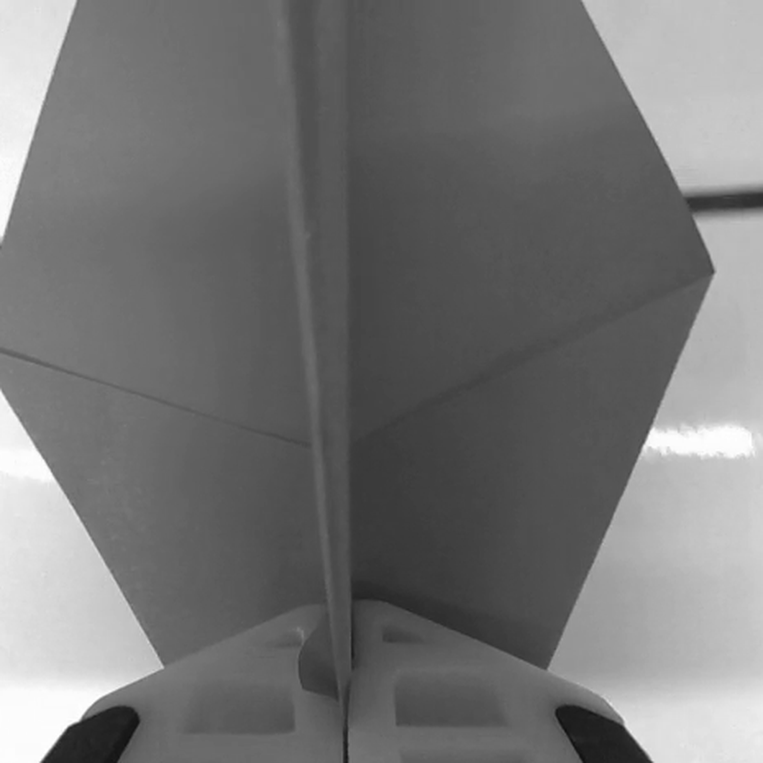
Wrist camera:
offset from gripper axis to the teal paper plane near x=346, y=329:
0 centimetres to the right, 4 centimetres up
